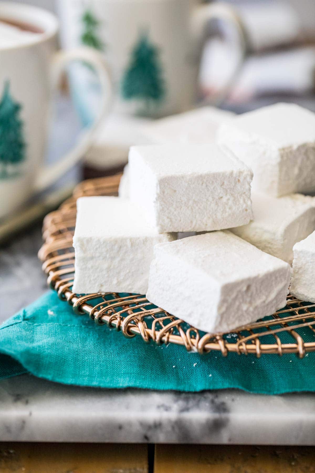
the mug handle at x=93, y=129 max extent (centimeters) = 7.1
breadth of the white marshmallow at x=217, y=281 (centimeters) = 3.6
the mug handle at x=93, y=129 aperture needed (centimeters) = 2.8
the white marshmallow at x=217, y=281 distance to camera (centimeters) = 28.5
